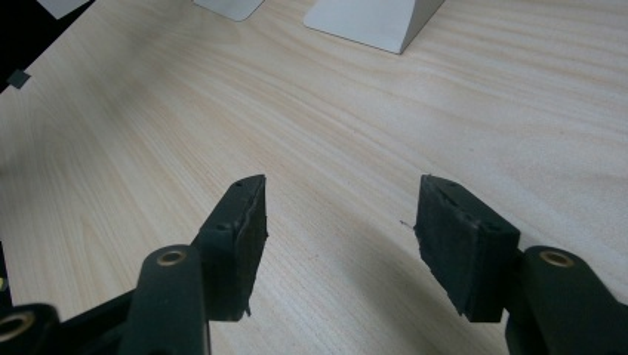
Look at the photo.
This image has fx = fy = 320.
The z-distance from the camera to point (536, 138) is 0.13 meters.
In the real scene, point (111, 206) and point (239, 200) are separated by 0.18 meters, point to point.
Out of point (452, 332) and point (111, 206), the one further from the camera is point (111, 206).
